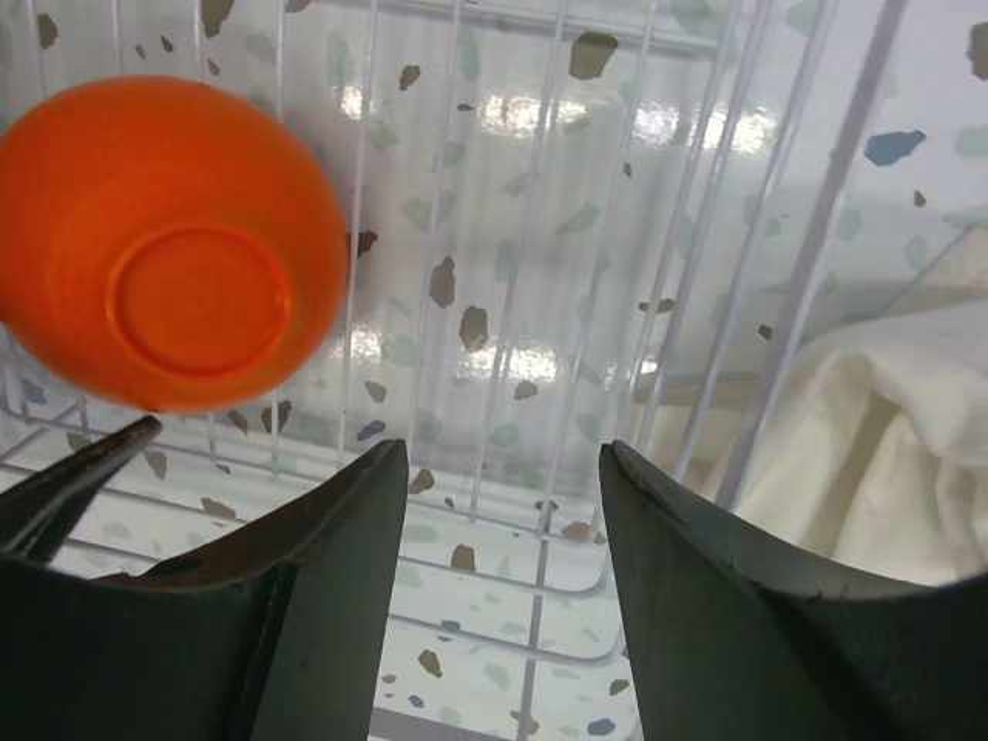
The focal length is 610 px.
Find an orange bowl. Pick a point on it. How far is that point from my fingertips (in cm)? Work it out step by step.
Where the fingertips would meet: pixel (500, 453), depth ~ 14.9 cm
Orange bowl: pixel (176, 258), depth ~ 16.3 cm
Forward = object depth - fingertip depth = 16.3 - 14.9 = 1.4 cm
Right of the fingertips ~ -8.8 cm
Down from the fingertips ~ -5.1 cm
Straight-line distance = sqrt(forward**2 + right**2 + down**2) = sqrt(1.4**2 + (-8.8)**2 + (-5.1)**2) = 10.3 cm
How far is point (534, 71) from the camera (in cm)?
21.8
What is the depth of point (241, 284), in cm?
17.2
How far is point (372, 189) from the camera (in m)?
0.241
